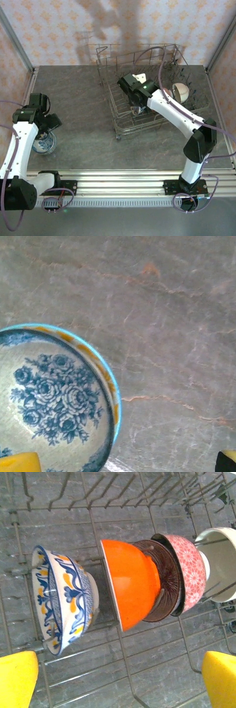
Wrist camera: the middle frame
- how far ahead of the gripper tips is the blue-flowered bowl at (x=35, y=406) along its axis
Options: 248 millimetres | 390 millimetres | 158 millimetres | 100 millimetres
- 100 millimetres
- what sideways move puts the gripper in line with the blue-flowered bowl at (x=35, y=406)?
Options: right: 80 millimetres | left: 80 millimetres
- left: 80 millimetres
